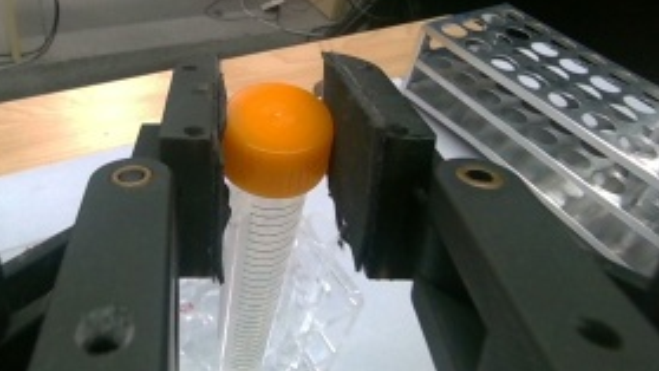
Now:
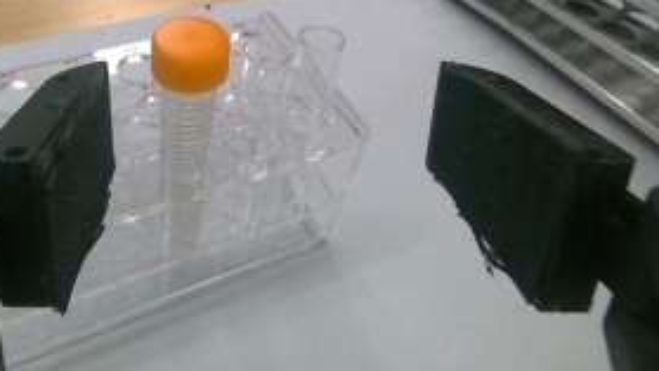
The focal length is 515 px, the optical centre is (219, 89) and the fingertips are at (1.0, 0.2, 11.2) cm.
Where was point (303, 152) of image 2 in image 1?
[305, 324]
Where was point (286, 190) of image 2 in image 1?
[290, 347]
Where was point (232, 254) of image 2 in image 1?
out of view
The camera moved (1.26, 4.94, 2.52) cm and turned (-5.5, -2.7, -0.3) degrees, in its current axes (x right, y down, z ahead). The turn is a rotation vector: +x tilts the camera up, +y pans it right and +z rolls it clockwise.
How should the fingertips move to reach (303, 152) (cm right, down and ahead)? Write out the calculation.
In image 1: (305, 324)
Lens distortion: small
Corrected for the turn = (305, 324) rotated by (5.5, 2.7, 0.3) degrees = (325, 269)
Shift in y = 269 − 152 = 117 px
Pixels from centre = 269 − 89 = 180 px
Depth = (focal length × move down − pixels from centre × move ahead) / shift = (515 × 4.94 − 180 × 2.52) / 117 = (2544.1 − 453.6) / 117 = 2090.5 / 117 = 17.9 cm
Right of the camera = (x − centre x) × depth / focal length = (303 − 219) × 17.9 / 515 = 2.9 cm
Down from the camera = (y − centre y) × depth / focal length = (152 − 89) × 17.9 / 515 = 2.2 cm
Offset = (right, down, depth) − fingertips = (2.9, 2.2, 17.9) − (1.0, 0.2, 11.2) = (1.9, 2.0, 6.7) cm
Between the fingers? no
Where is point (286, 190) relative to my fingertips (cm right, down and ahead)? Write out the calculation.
In image 1: (290, 347)
Lens distortion: small
Corrected for the turn = (290, 347) rotated by (5.5, 2.7, 0.3) degrees = (310, 290)
Shift in y = 290 − 190 = 100 px
Pixels from centre = 290 − 89 = 201 px
Depth = (focal length × move down − pixels from centre × move ahead) / shift = (515 × 4.94 − 201 × 2.52) / 100 = (2544.1 − 506.52) / 100 = 2037.58 / 100 = 20.4 cm
Right of the camera = (x − centre x) × depth / focal length = (286 − 219) × 20.4 / 515 = 2.7 cm
Down from the camera = (y − centre y) × depth / focal length = (190 − 89) × 20.4 / 515 = 4.0 cm
Offset = (right, down, depth) − fingertips = (2.7, 4.0, 20.4) − (1.0, 0.2, 11.2) = (1.7, 3.8, 9.2) cm
Between the fingers? no
